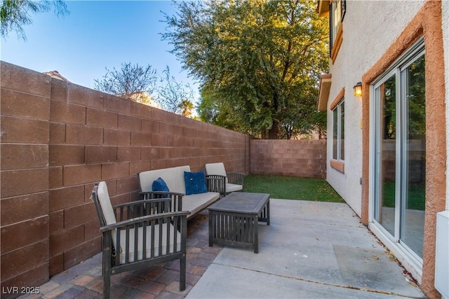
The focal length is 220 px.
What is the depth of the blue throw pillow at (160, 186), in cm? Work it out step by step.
Endpoints: (160, 177), (160, 198)
True size ≈ 30.3 cm
Apparent size = 198 − 177 = 21 px
Depth = focal length × true size ÷ apparent size = 220 × 30.3 ÷ 21 = 317.4 cm
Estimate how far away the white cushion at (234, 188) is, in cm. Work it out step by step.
Endpoints: (225, 188), (243, 187)
True size ≈ 39.1 cm
Apparent size = √((243 − 225)² + (188 − 187)²) = 18 px
Depth = focal length × true size ÷ apparent size = 220 × 39.1 ÷ 18 = 477.9 cm
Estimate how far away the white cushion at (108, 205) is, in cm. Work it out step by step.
Endpoints: (100, 181), (111, 224)
True size ≈ 37.8 cm
Apparent size = √((111 − 100)² + (224 − 181)²) = 44 px
Depth = focal length × true size ÷ apparent size = 220 × 37.8 ÷ 44 = 189.0 cm
